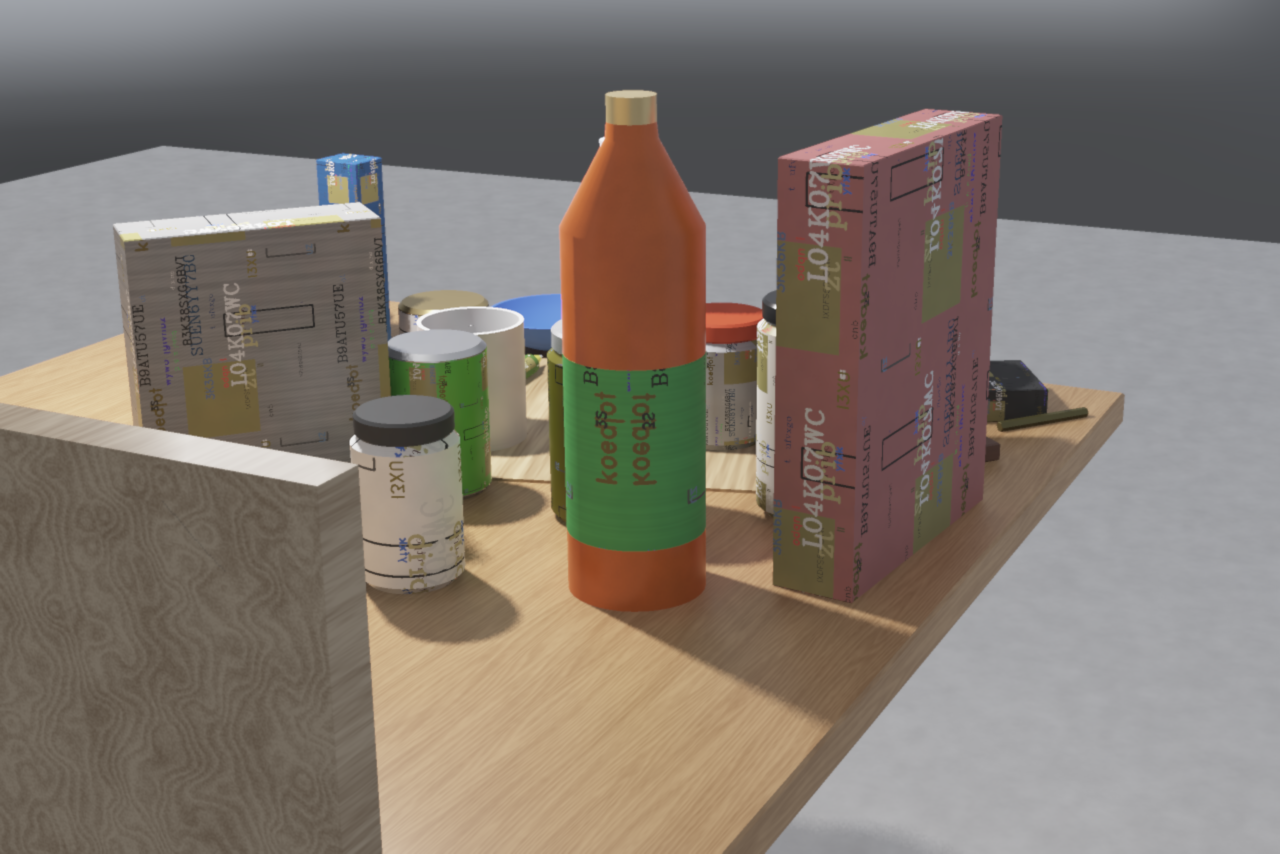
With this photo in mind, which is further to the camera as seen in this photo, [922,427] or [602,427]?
[922,427]

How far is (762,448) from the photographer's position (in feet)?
4.167

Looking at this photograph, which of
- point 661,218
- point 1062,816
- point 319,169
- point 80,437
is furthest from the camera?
point 1062,816

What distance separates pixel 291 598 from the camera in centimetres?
54.1

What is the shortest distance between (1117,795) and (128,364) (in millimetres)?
1689

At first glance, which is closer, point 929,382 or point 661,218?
point 661,218

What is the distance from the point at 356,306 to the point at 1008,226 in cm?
490.2

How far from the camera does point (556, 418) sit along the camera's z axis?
1.259m

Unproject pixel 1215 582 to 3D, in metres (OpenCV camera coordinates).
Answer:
(0.992, 0.268, 3.193)

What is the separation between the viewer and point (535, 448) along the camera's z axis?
4.692ft

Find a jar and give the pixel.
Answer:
[409, 493]

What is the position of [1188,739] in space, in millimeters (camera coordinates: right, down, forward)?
(787, 448, 2657)

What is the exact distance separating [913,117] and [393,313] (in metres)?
0.746

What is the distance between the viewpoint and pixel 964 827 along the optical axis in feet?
7.986

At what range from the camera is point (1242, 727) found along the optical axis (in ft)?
8.825

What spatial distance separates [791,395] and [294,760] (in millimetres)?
616

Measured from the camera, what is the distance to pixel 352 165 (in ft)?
5.263

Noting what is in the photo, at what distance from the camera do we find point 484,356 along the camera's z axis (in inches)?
51.58
